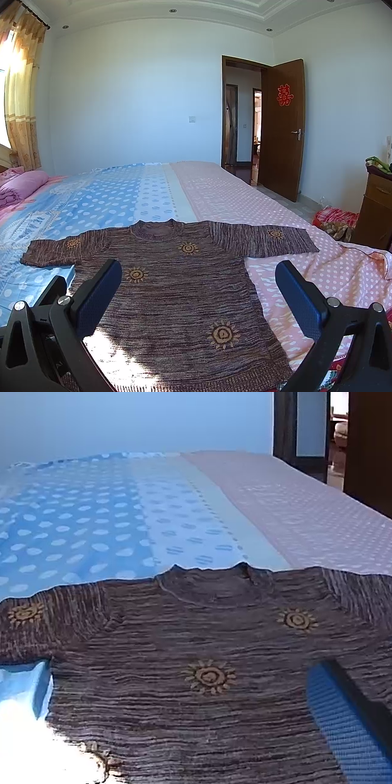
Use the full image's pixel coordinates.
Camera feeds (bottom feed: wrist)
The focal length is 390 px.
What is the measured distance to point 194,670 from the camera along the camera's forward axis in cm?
40.4

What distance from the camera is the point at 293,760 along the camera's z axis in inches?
12.07

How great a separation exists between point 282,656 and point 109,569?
321mm

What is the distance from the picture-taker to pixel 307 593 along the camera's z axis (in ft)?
1.756

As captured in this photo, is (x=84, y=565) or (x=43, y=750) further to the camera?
(x=84, y=565)

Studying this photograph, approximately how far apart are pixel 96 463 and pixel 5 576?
0.986 meters

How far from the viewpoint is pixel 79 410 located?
2144 millimetres

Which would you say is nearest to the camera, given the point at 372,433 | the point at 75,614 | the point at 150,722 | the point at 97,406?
the point at 150,722

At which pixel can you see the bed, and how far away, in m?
(43,527), 0.792 m

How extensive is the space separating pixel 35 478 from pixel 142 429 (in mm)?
1260

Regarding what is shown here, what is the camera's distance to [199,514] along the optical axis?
0.850 metres

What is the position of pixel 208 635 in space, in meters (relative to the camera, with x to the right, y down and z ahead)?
(0.016, 0.057, 0.460)

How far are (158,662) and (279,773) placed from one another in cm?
18.1

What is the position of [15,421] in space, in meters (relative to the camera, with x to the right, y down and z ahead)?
(-1.125, -1.048, 2.073)

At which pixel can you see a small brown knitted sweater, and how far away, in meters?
[207,689], 0.380 meters

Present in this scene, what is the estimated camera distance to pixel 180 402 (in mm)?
2264

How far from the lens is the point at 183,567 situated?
627mm

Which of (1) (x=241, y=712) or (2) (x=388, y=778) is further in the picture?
(1) (x=241, y=712)

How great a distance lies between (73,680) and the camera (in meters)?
0.381
